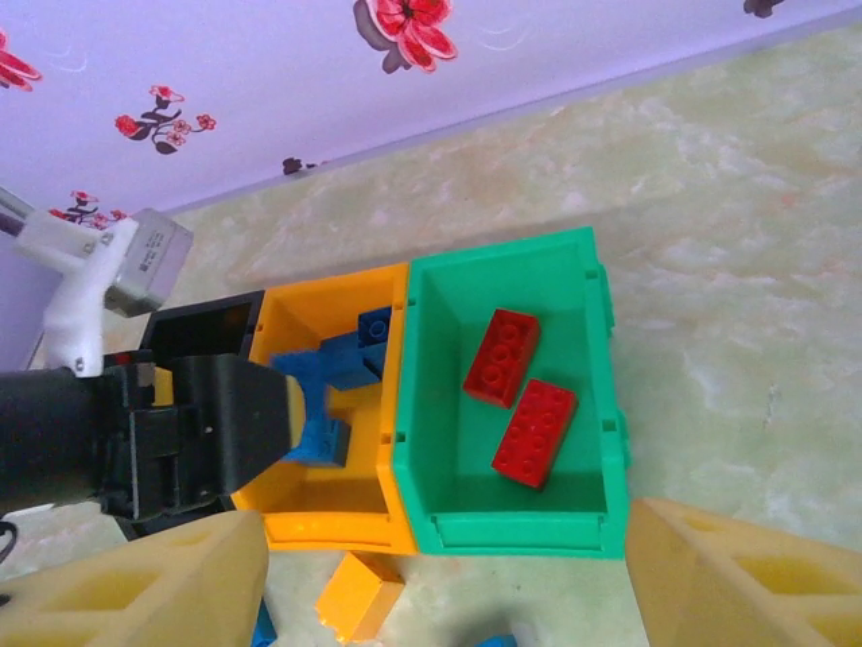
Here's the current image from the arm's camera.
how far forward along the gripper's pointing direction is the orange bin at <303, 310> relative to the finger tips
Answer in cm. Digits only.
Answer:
30.2
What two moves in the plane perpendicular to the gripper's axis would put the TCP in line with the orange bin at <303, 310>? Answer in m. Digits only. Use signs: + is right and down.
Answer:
-0.103, 0.088
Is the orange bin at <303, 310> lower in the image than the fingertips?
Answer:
no
